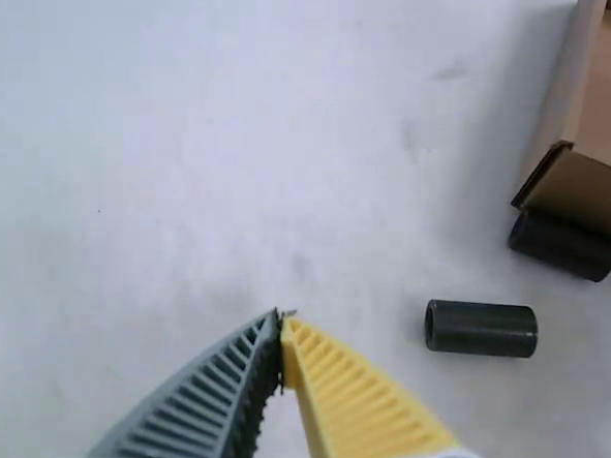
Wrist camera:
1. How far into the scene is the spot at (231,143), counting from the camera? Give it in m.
0.213
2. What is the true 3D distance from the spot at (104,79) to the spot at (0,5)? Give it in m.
0.093
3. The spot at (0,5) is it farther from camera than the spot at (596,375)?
yes
